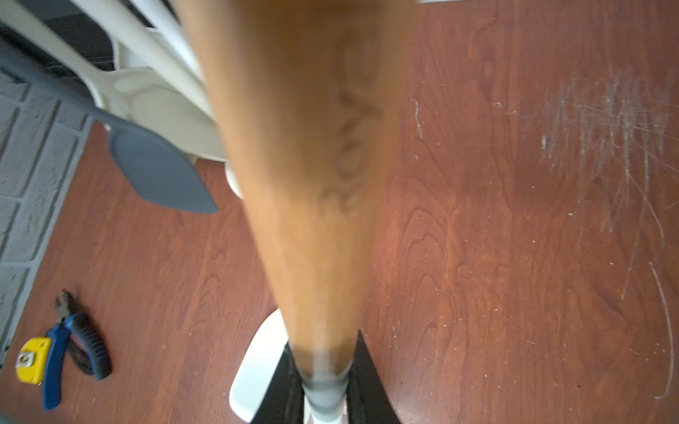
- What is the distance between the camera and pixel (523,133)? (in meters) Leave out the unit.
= 0.289
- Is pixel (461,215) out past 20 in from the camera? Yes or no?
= No
